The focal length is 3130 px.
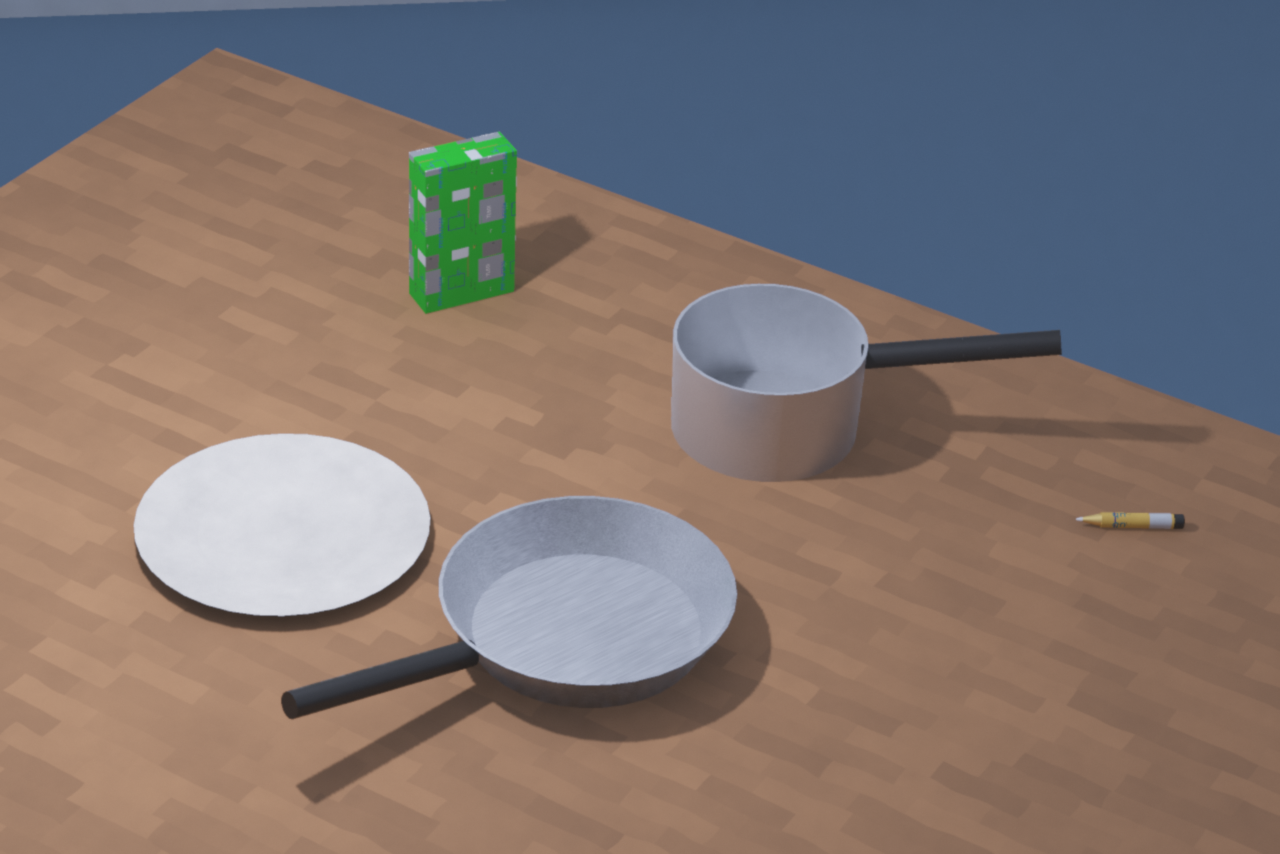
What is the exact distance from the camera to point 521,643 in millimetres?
2524

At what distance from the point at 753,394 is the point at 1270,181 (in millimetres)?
2157

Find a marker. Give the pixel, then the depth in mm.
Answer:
(1136,520), 2678 mm

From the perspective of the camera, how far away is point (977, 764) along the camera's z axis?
7.993 feet

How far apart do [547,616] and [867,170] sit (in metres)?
2.15

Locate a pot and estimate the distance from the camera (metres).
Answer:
[787, 359], 2.835 metres

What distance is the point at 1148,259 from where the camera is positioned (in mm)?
4438

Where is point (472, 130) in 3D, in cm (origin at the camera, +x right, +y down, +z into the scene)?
(-24.8, -44.0, 464.6)

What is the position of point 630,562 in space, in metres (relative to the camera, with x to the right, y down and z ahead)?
(-0.008, 0.113, 2.614)

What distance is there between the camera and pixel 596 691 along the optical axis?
243.8 cm

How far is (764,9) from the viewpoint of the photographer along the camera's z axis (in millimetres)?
4983

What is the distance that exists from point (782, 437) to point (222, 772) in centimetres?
58.9

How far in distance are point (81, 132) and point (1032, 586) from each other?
7.732 ft

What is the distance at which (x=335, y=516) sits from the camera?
2.65m

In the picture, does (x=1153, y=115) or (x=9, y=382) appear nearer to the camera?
(x=9, y=382)

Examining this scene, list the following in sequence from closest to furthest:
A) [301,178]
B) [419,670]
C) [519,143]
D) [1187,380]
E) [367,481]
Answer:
[419,670], [367,481], [301,178], [1187,380], [519,143]

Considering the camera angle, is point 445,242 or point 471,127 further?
point 471,127

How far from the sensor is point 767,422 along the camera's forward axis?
8.786 ft

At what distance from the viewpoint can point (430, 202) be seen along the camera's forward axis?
2834mm
